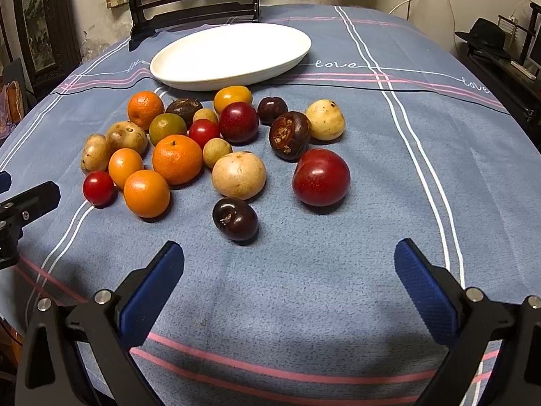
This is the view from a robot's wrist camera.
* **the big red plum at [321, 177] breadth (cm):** 4
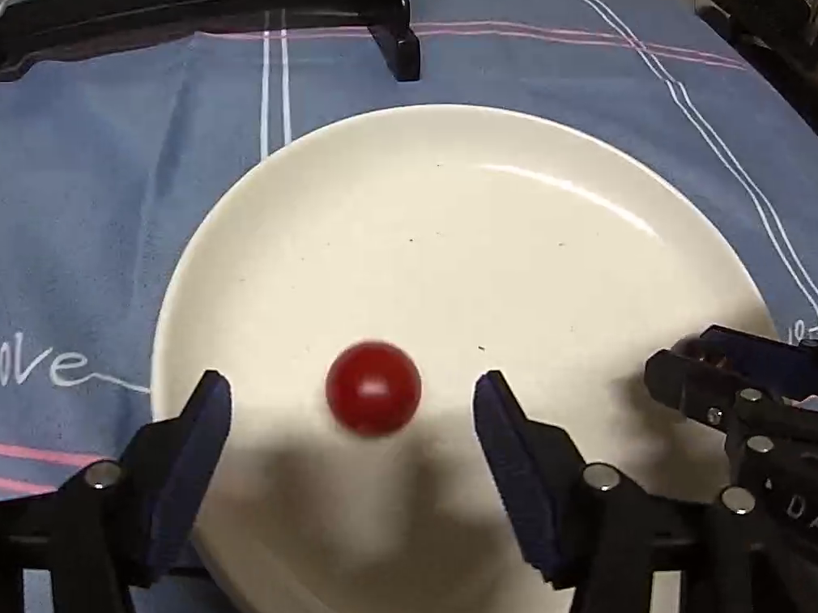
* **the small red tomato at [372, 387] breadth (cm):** 3
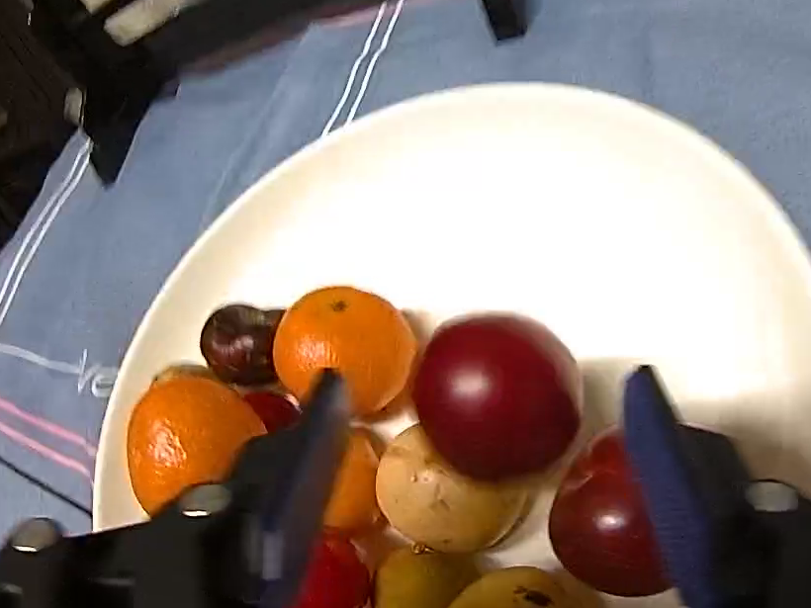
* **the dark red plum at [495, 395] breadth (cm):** 4
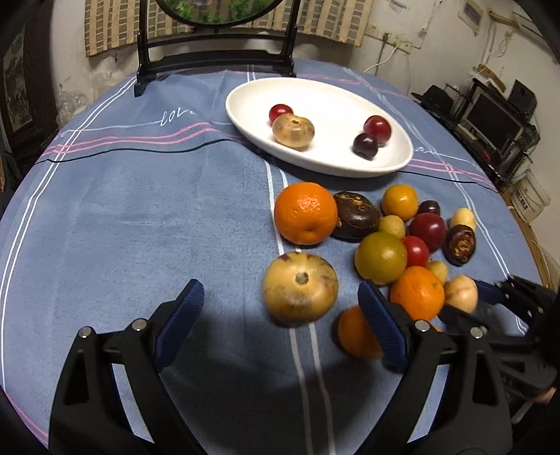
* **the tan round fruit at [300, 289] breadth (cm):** 4
